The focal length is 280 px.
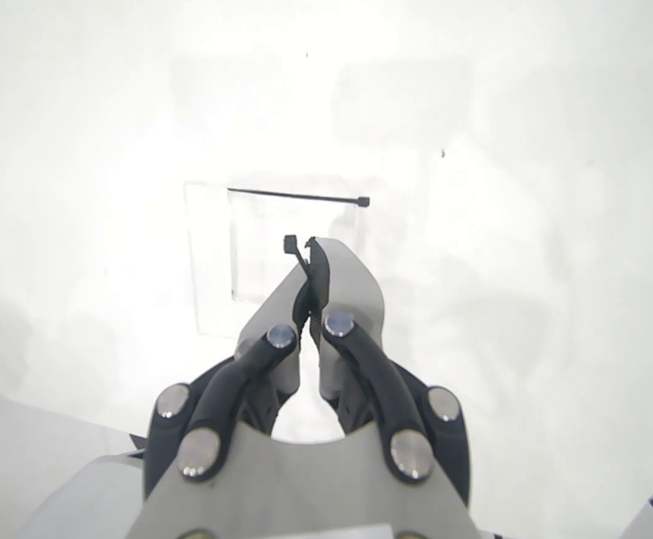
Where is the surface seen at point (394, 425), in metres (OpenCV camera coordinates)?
(0.015, 0.034, 0.062)

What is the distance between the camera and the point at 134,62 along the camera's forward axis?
0.535 feet

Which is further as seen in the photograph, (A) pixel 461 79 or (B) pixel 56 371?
(B) pixel 56 371

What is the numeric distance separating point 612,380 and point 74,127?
39.2cm

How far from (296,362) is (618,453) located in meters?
0.25

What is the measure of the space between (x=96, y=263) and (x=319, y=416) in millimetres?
223

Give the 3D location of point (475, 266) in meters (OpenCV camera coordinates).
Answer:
(0.091, -0.003, 0.165)

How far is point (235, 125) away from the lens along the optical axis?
16.5 centimetres

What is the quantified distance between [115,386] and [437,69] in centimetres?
36.9

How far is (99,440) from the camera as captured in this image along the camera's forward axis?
116.0 cm

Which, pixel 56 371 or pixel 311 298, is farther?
pixel 56 371

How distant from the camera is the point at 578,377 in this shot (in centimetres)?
17.7

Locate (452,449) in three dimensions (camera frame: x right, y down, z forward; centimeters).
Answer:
(2.9, 4.1, 6.4)

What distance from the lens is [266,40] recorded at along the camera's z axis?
0.477 ft

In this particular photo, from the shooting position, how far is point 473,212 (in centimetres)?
15.5

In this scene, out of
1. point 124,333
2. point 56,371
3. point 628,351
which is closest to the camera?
point 628,351

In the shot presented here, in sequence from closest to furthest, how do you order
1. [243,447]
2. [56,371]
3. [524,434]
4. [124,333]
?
[243,447], [524,434], [124,333], [56,371]

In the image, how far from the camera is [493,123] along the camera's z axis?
0.14 metres

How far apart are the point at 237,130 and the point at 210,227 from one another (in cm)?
6.9

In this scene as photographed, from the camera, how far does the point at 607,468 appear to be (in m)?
0.20

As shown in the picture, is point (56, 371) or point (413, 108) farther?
point (56, 371)

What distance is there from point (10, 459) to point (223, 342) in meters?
1.96

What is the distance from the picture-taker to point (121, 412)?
286mm
